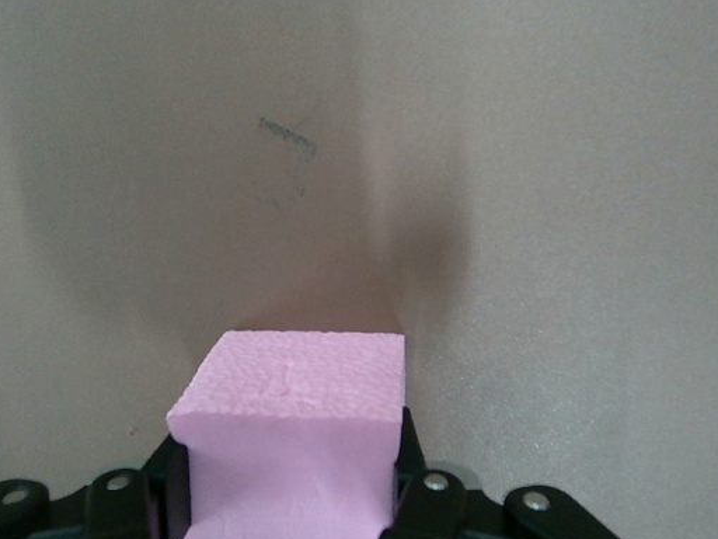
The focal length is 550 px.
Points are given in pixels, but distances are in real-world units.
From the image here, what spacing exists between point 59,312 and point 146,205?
0.052 meters

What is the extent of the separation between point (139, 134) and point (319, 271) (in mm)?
72

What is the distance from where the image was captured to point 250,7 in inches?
6.17

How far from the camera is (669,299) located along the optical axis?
168mm

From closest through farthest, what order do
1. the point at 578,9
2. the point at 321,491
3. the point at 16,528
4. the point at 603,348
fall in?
1. the point at 16,528
2. the point at 321,491
3. the point at 578,9
4. the point at 603,348

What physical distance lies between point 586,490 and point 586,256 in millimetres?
80

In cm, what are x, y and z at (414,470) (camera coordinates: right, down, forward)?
(1.2, 4.5, 12.5)

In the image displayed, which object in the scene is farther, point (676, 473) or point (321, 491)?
point (676, 473)

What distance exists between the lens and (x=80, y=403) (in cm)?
19.3

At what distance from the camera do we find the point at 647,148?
0.158 meters

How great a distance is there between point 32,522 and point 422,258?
119 millimetres

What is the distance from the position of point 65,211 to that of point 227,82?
7.1cm

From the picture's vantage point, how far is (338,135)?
164mm

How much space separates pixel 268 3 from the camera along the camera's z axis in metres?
0.156

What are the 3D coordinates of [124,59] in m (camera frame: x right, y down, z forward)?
(-0.073, -0.065, 0.163)

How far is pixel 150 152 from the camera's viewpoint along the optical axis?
6.66 inches

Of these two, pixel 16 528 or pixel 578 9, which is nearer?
pixel 16 528

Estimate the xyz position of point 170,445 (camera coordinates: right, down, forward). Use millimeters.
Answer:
(-46, 43, 131)

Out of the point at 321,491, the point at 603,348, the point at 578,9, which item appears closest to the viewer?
the point at 321,491

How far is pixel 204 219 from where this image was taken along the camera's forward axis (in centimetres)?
17.3

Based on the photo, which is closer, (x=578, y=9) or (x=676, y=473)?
(x=578, y=9)

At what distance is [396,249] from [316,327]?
0.037 metres

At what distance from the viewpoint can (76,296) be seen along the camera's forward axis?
0.183 m
